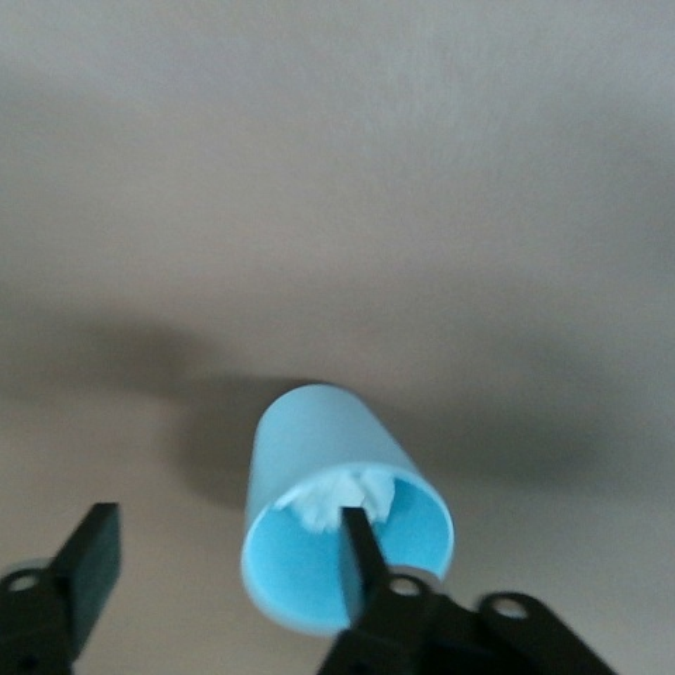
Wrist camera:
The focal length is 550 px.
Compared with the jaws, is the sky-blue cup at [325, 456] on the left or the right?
Right.
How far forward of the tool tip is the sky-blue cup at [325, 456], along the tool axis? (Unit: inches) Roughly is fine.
1 in.
